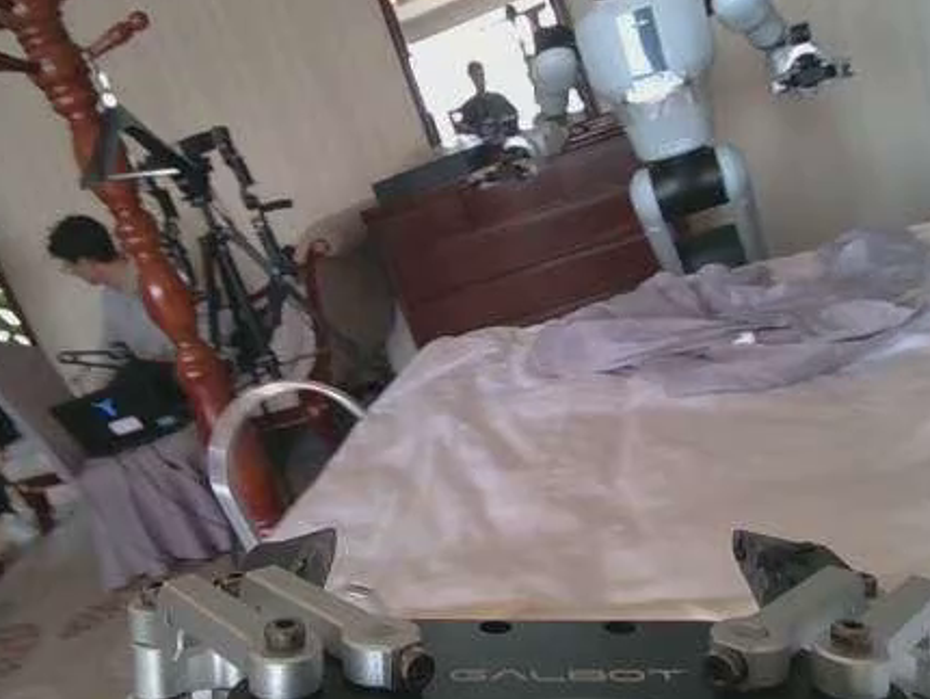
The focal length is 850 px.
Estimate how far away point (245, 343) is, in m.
2.47
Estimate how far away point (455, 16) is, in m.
3.41
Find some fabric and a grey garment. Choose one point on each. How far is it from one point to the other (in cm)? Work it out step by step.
Fabric: at (156, 518), depth: about 281.9 cm
Grey garment: at (762, 325), depth: about 113.2 cm
Offset in the image plane: about 160.1 cm
Depth offset = 281.9 - 113.2 = 168.7 cm
Total distance = sqrt(offset in the image plane^2 + depth offset^2) = sqrt(160.1^2 + 168.7^2) = 232.6 cm
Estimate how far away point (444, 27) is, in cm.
342.9
